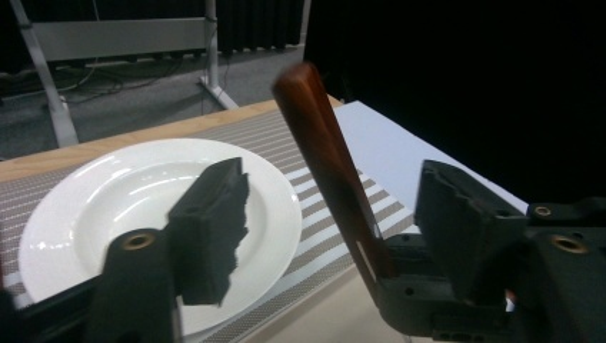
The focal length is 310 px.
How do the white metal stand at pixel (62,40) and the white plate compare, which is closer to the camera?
white plate
